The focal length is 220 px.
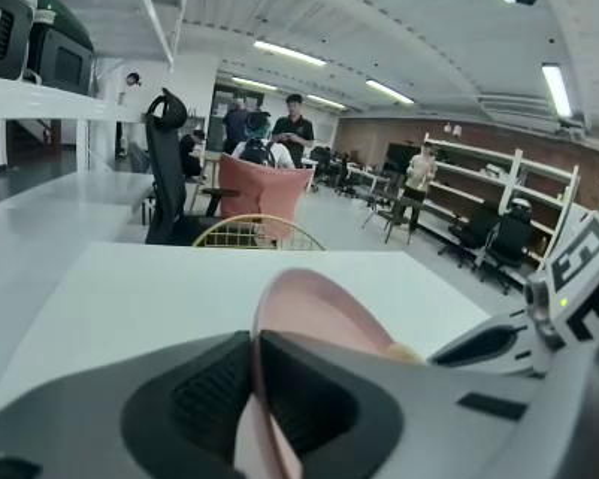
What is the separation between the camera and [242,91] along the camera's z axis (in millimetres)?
4417

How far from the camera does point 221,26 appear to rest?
2.716m

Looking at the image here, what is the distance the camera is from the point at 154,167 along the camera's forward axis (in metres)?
0.733

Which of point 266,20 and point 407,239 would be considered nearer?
point 266,20

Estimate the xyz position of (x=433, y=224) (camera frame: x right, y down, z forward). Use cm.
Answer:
(289.0, -28.7, 465.2)

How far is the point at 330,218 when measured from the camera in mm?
3959

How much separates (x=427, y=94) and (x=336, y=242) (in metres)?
4.010

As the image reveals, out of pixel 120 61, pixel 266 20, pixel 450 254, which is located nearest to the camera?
pixel 120 61

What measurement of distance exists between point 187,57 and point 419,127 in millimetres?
5331

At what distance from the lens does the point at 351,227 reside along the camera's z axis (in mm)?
3787

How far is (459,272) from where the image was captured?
325.7 cm

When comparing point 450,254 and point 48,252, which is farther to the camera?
point 450,254

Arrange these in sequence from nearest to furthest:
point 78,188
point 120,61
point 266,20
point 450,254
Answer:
point 78,188
point 120,61
point 266,20
point 450,254

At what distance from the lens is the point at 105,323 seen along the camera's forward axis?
0.203 metres

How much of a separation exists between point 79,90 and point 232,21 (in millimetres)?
3794

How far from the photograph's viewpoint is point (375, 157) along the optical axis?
535.4cm

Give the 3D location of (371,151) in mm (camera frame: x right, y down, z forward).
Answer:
(1824, -2150, 5388)

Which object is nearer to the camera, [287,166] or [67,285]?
[67,285]

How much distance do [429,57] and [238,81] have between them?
3847 millimetres

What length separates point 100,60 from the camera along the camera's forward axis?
2.921 ft

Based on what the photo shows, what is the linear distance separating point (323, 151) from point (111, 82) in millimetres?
4795

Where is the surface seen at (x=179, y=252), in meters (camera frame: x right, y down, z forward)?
(-0.218, 0.027, 0.379)

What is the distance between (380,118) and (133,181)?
5726mm
